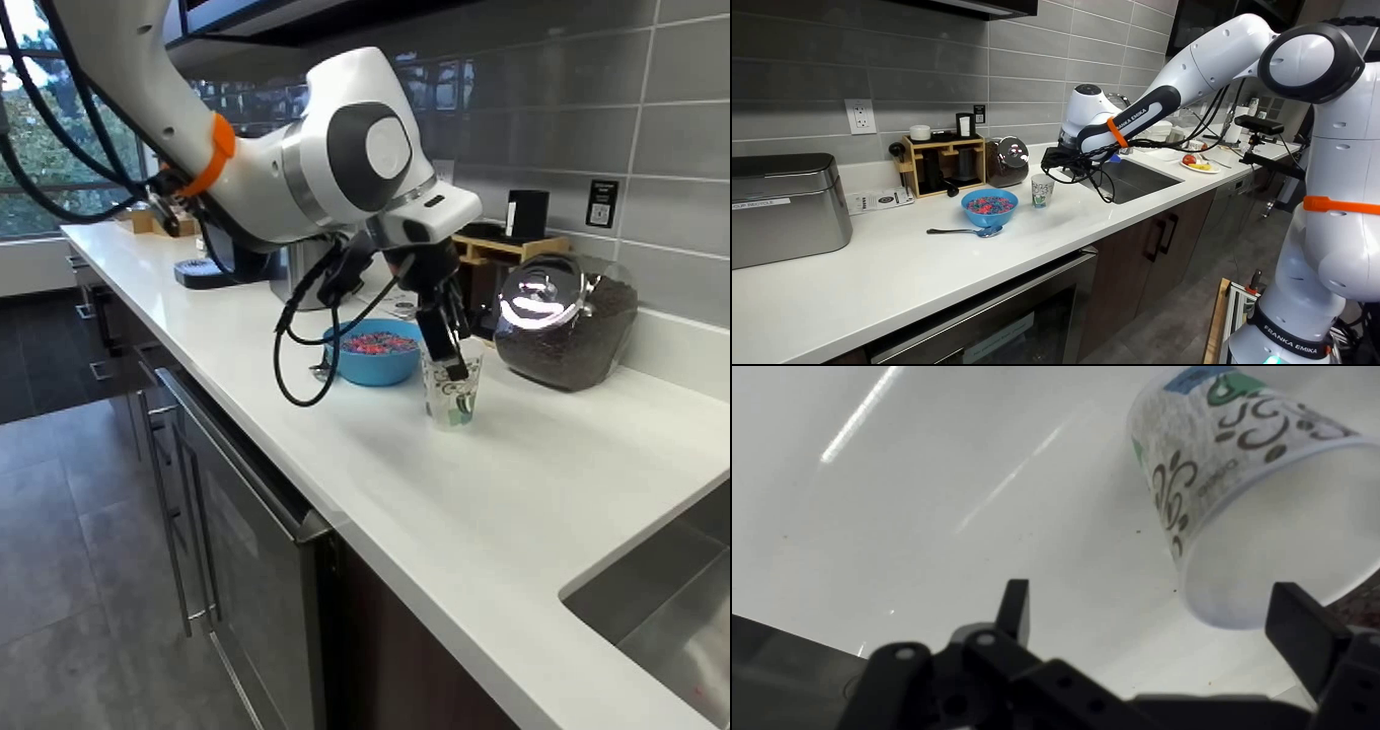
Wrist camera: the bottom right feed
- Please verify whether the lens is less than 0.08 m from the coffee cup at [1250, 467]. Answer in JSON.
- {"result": false}
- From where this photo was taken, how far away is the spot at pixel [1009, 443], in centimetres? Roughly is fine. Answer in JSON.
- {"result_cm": 24}
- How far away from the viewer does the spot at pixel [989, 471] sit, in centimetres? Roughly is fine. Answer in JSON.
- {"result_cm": 25}
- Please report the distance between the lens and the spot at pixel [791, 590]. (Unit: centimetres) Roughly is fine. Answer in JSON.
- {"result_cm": 28}
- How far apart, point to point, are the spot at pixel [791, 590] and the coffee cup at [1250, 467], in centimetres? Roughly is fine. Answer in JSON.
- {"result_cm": 27}
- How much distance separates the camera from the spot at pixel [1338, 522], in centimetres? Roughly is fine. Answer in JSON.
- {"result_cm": 17}
